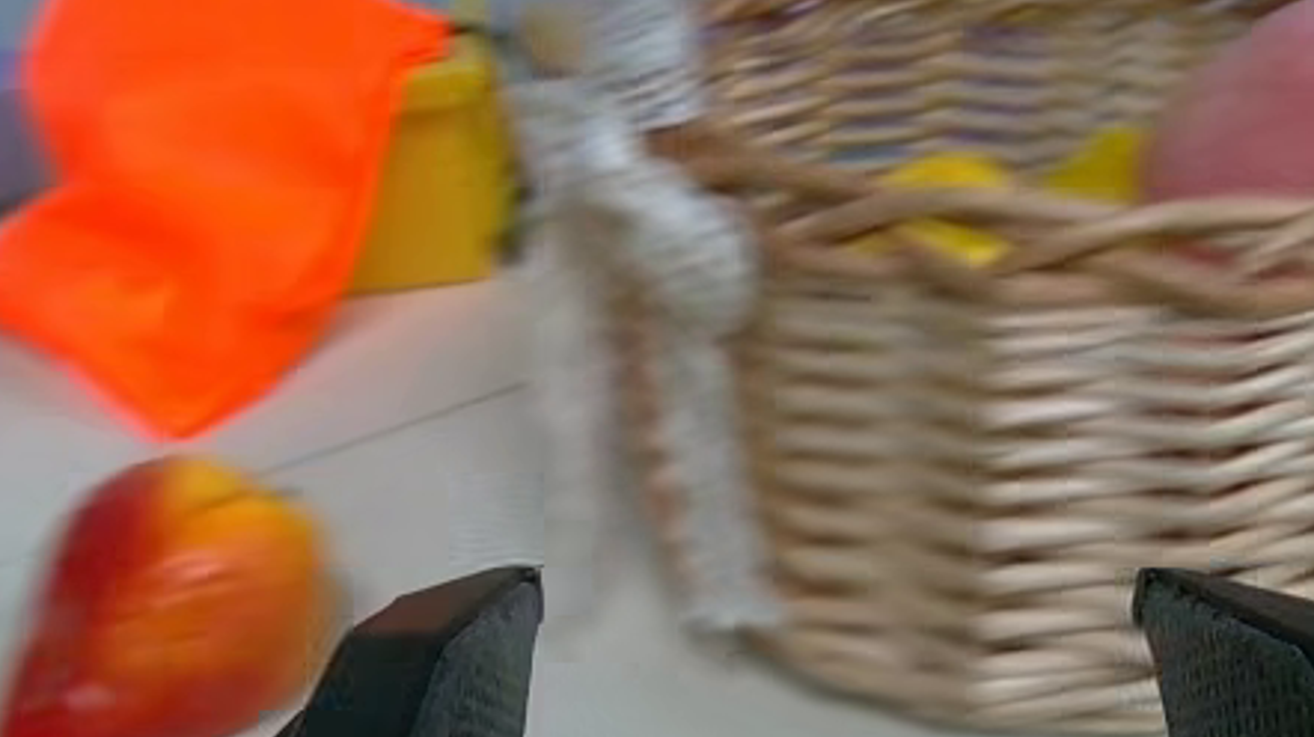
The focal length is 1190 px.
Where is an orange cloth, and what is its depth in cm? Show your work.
Position in the image: (215, 72)
Opposite edges: (31, 103), (357, 240)
Size in pixels = √((357 − 31)² + (240 − 103)²) = 354 px
Real size ≈ 11.1 cm
Depth = focal length × real size / size in pixels = 1190 × 11.1 / 354 = 37.3 cm
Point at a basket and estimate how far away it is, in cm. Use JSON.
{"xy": [1285, 393], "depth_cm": 17.9}
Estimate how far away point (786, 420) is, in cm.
19.0
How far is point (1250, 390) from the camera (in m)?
0.174
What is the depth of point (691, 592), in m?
0.221
